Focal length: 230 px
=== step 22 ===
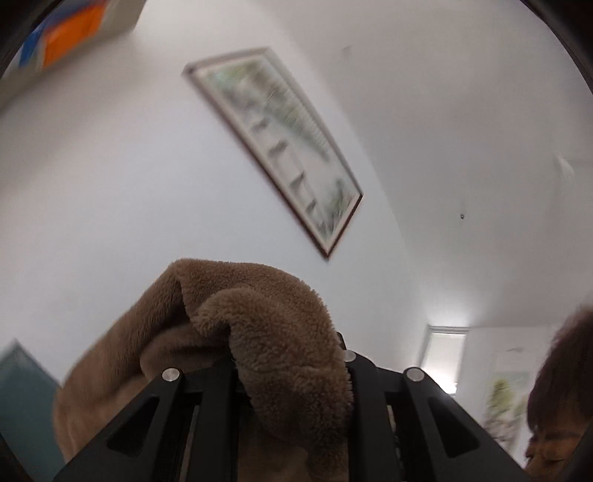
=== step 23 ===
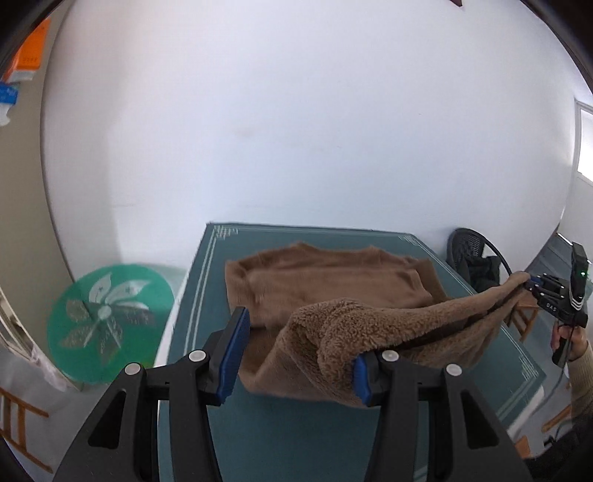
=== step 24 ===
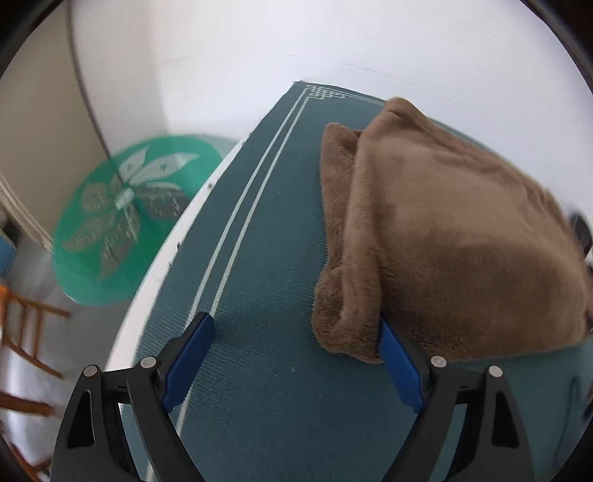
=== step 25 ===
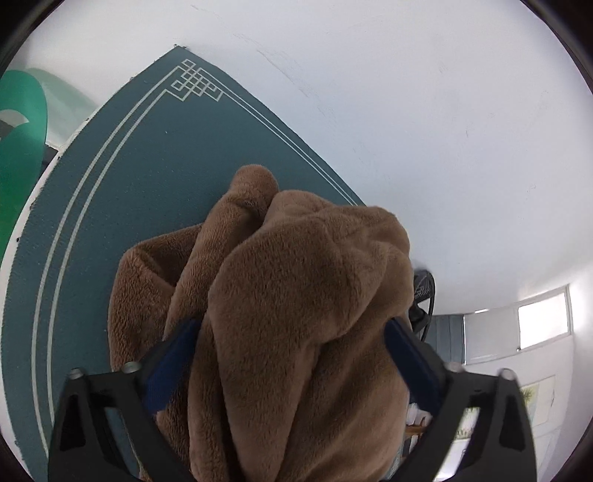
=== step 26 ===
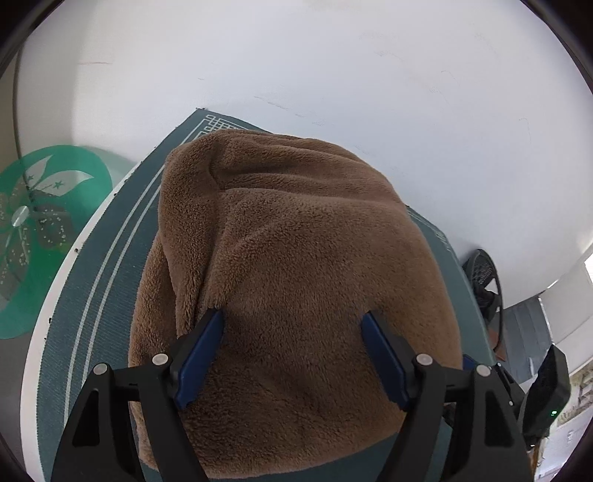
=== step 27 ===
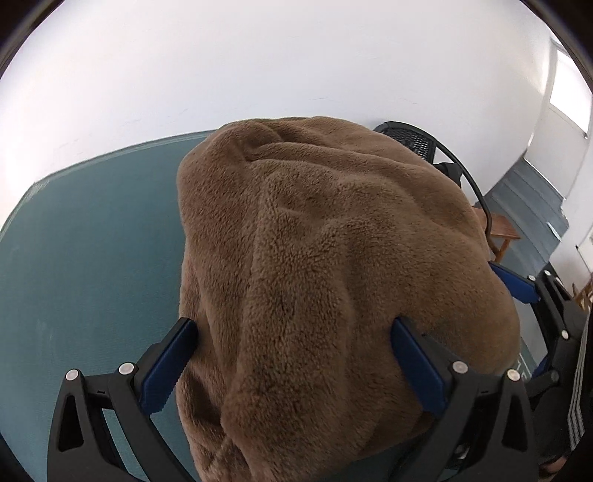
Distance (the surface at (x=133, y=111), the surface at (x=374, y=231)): 0.65 m
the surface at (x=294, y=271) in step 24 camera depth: 0.14 m
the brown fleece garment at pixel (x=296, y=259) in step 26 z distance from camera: 0.12 m
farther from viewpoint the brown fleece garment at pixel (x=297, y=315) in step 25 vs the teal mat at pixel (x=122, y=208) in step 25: the teal mat
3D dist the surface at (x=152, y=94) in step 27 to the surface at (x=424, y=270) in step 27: 0.66 m
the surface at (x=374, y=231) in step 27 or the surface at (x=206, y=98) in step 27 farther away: the surface at (x=206, y=98) in step 27
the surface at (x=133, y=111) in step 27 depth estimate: 0.40 m
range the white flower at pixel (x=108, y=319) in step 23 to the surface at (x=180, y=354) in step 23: 0.40 m
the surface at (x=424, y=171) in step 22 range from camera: 1.58 m
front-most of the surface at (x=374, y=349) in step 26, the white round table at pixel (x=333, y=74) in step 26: the surface at (x=374, y=349) in step 26
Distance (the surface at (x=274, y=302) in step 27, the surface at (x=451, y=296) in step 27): 0.09 m
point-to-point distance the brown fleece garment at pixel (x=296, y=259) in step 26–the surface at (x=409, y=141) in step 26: 0.56 m
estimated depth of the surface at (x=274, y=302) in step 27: 0.08 m
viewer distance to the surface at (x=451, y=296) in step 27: 0.09 m
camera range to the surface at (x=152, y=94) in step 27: 0.39 m
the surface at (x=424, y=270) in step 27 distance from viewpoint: 0.10 m
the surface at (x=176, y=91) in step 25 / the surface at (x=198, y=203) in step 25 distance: 0.13 m
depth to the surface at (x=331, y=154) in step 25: 0.41 m
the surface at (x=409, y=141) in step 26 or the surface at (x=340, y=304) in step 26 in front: the surface at (x=340, y=304) in step 26
